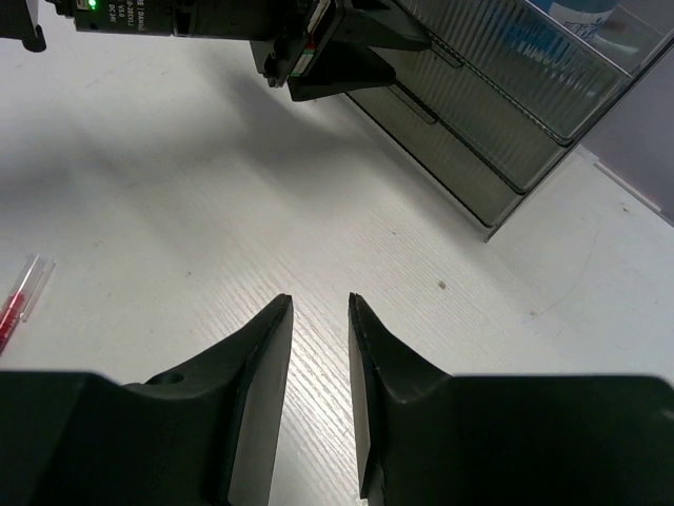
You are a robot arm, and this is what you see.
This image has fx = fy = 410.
Input: Let me know whether pixel (x=316, y=180) is farther from the camera than 20 centimetres. Return a boolean.
Output: True
Input: What's nearer the camera in this picture, pixel (x=217, y=279) or pixel (x=245, y=458)?
Output: Pixel (x=245, y=458).
Input: Need depth of pixel (x=316, y=258) from the camera. Answer in centimetres.
Output: 31.3 centimetres.
Input: How much distance separates the camera from pixel (x=16, y=345)? Answer in centimetres.
Output: 25.6 centimetres.
Input: Which of these two is further from the camera: pixel (x=439, y=76), pixel (x=277, y=90)?
Output: Pixel (x=277, y=90).
Input: Now find how far pixel (x=316, y=180) is from pixel (x=217, y=279). Answer in centimetres.
Output: 11.7 centimetres.
